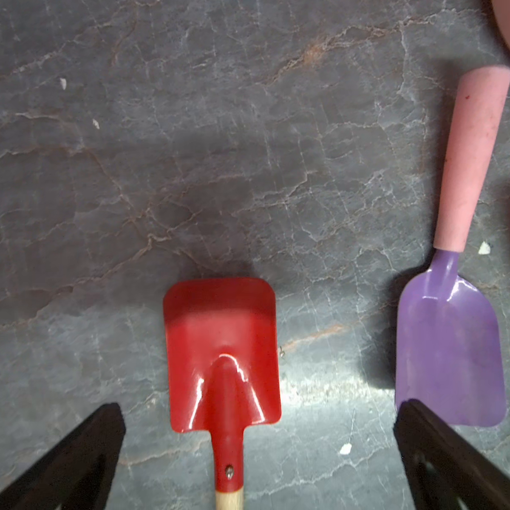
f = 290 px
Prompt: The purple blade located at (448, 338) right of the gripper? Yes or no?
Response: Yes

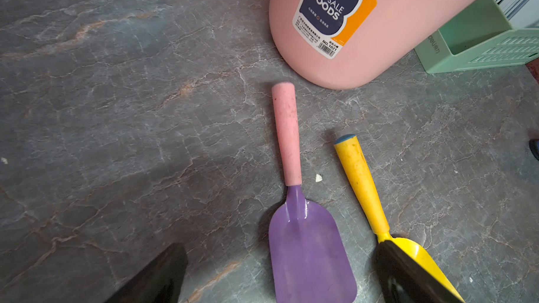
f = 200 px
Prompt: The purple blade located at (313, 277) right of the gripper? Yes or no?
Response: Yes

